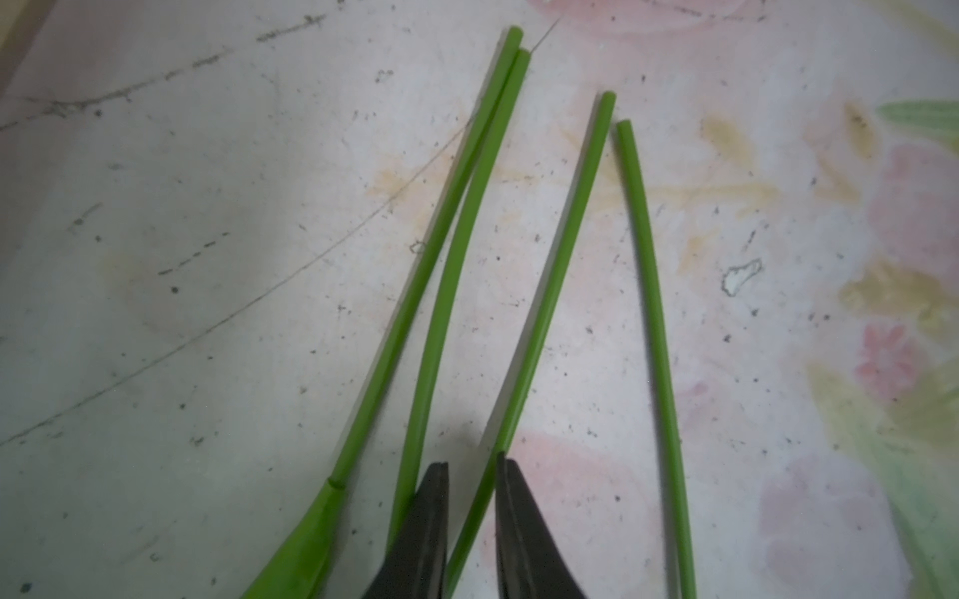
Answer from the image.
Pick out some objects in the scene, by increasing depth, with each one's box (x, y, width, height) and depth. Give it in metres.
1. green plastic stick: [243, 27, 279, 572], 0.095 m
2. green plastic stick: [387, 49, 143, 503], 0.103 m
3. green plastic stick: [616, 120, 80, 479], 0.115 m

